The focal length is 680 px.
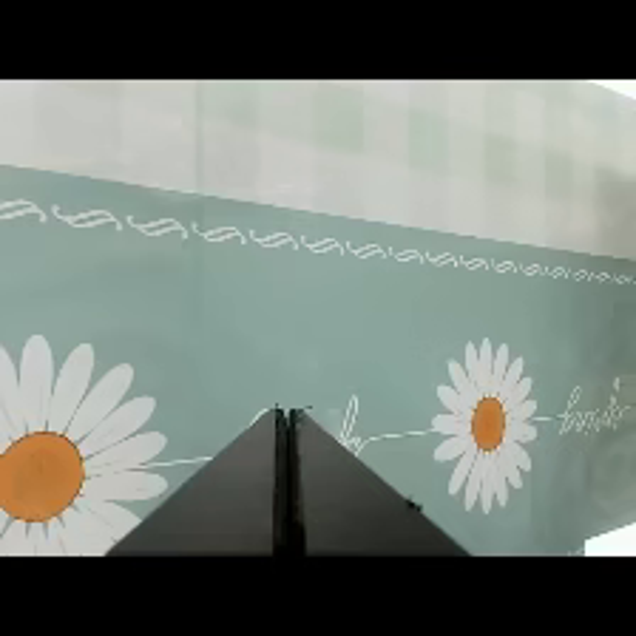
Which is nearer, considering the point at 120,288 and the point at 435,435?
the point at 120,288

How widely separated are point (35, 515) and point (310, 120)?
0.824 feet

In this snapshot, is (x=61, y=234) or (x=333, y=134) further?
(x=333, y=134)

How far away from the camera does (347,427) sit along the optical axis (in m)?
0.40

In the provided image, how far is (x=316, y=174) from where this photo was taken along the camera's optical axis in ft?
1.28

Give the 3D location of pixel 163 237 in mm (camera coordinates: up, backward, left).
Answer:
(44, -329, 64)

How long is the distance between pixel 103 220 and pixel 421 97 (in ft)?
0.79

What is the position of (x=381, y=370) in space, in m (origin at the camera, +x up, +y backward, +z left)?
(-0.026, -0.418, -0.053)

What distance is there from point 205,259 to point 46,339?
8.9 centimetres

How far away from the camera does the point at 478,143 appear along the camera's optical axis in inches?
18.96

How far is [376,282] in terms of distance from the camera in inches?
16.44

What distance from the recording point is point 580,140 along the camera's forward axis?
1.855 ft

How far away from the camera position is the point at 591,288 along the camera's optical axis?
573 millimetres

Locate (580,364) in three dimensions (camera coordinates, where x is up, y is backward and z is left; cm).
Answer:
(-3.0, -56.0, -23.4)

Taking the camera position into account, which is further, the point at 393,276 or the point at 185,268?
the point at 393,276

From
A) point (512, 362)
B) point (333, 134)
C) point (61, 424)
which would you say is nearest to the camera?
point (61, 424)

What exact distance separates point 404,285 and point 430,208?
0.06 meters

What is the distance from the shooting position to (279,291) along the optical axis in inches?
14.64

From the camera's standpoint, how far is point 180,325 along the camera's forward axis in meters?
0.33

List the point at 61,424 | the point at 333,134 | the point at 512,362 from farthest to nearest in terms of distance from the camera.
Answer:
the point at 512,362, the point at 333,134, the point at 61,424

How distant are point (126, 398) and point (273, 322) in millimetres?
92

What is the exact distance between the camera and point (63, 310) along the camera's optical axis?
0.979 ft

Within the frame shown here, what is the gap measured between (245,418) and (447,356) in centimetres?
16.5
